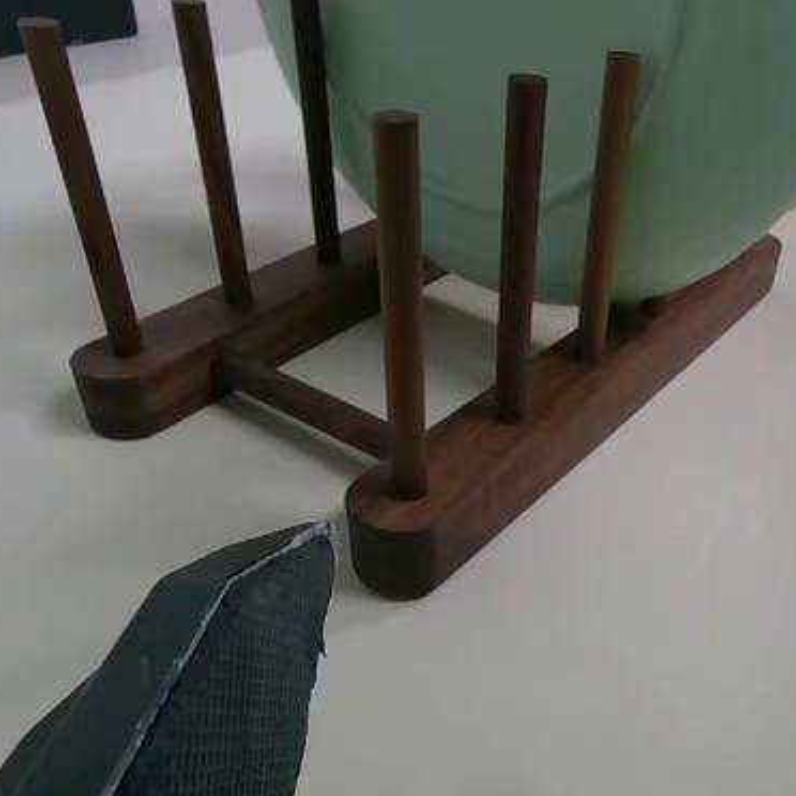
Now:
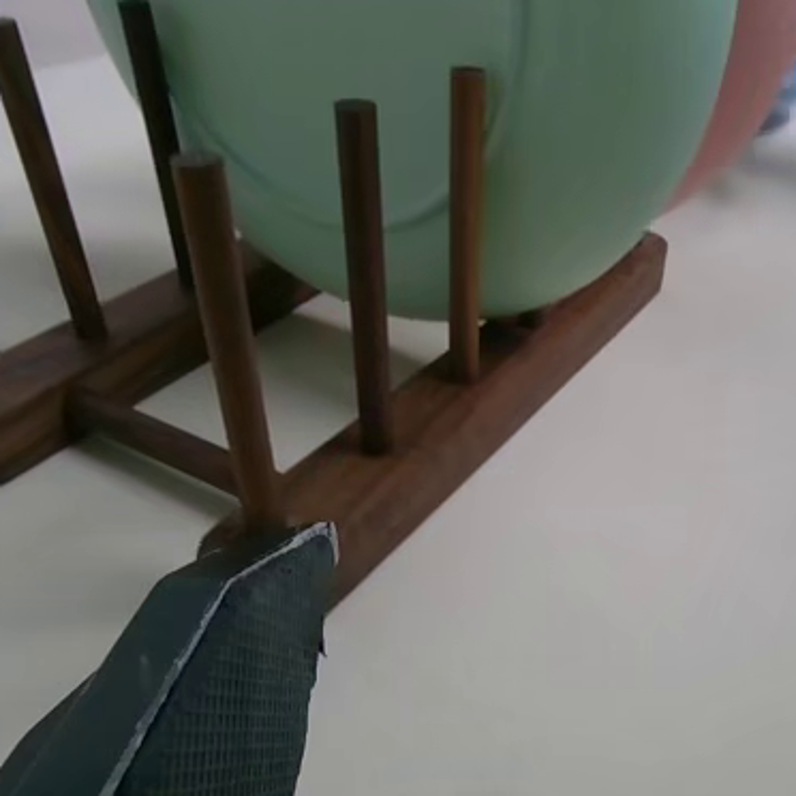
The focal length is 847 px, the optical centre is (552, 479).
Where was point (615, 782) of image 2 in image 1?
[737, 744]
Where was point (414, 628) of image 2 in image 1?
[539, 588]
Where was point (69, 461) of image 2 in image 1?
[213, 416]
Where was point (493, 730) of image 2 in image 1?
[618, 687]
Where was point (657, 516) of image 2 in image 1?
[773, 502]
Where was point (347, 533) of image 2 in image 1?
[478, 496]
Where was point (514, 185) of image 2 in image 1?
[656, 170]
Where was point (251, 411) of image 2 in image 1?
[412, 365]
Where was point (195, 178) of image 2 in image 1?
[394, 134]
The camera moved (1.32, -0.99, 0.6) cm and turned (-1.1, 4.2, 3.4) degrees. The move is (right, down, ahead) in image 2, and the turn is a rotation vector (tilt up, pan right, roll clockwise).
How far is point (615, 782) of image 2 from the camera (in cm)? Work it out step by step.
In image 1: (737, 744)
Lens distortion: small
With the camera's turn undone = (737, 744) rotated by (1.1, -4.2, -3.4) degrees = (687, 713)
Disparity in x = 687 - 615 = 72 px
Pixels from centre = 687 - 552 = 135 px
Depth = (focal length * move right - pixels from centre * move ahead) / disparity = (847 * 1.32 - 135 * 0.6) / 72 = (1118.04 - 81) / 72 = 1037.04 / 72 = 14.4 cm
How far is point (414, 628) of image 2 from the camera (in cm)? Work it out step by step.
In image 1: (539, 588)
Lens distortion: small
With the camera's turn undone = (539, 588) rotated by (1.1, -4.2, -3.4) degrees = (483, 574)
Disparity in x = 483 - 414 = 69 px
Pixels from centre = 483 - 552 = -69 px
Depth = (focal length * move right - pixels from centre * move ahead) / disparity = (847 * 1.32 - (-69) * 0.6) / 69 = (1118.04 - (-41.4)) / 69 = 1159.44 / 69 = 16.8 cm
